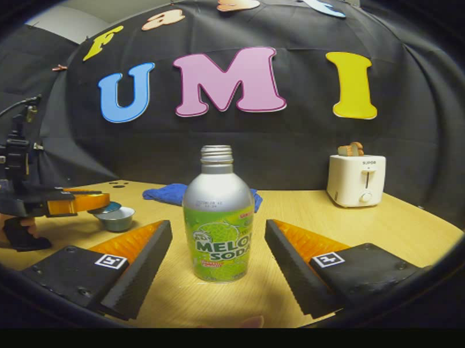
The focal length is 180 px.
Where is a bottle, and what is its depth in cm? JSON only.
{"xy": [218, 215], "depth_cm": 13.8}
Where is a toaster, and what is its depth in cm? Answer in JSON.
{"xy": [357, 179], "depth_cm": 29.3}
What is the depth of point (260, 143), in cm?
52.8
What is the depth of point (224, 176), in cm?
15.3
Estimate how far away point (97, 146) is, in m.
0.74
